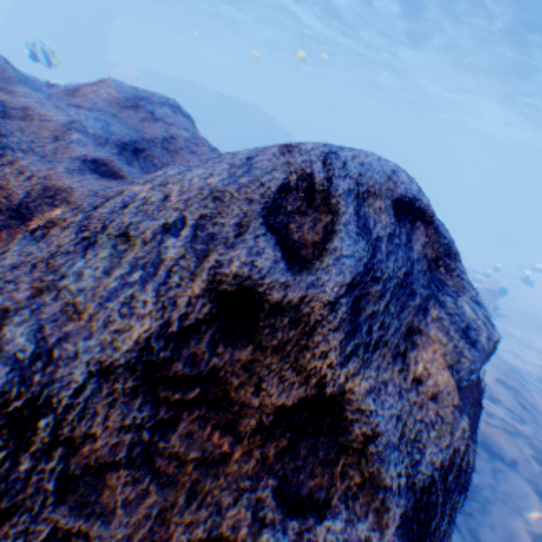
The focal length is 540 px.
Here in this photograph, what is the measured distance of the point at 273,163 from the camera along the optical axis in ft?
5.71

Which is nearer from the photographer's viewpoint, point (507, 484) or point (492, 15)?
point (507, 484)

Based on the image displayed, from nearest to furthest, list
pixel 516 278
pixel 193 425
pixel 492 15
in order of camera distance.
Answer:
pixel 193 425 < pixel 492 15 < pixel 516 278

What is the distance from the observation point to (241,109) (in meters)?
37.3

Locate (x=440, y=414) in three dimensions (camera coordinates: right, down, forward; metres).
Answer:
(0.53, 0.43, 1.63)

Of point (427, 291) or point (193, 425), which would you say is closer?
point (193, 425)

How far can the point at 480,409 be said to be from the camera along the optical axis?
19.6 ft

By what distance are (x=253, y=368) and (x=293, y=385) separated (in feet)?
0.40

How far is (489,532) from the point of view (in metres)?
4.24

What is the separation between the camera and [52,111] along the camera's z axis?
3420mm

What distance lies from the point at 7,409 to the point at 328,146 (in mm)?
1151

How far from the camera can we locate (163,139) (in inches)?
159

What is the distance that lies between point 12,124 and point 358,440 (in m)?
2.66

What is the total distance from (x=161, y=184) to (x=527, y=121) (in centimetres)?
4785

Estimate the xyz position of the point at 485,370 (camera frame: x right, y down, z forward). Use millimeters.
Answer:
(3123, 1424, 7498)

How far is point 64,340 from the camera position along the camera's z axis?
4.84ft

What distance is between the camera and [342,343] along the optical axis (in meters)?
1.56

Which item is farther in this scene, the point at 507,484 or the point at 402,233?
the point at 507,484

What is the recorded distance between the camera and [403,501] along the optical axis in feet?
4.82

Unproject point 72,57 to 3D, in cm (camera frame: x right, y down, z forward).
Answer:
(-1439, -1614, 4164)

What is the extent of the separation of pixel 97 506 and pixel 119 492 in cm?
5

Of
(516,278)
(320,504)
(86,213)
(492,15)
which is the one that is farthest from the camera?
(516,278)

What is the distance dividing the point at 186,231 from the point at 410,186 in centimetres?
83
